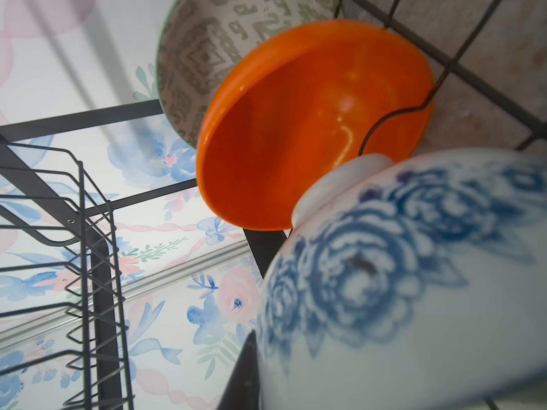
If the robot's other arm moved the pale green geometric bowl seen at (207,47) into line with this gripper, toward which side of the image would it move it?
right
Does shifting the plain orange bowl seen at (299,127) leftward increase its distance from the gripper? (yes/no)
no
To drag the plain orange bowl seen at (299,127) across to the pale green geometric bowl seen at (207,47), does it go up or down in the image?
up
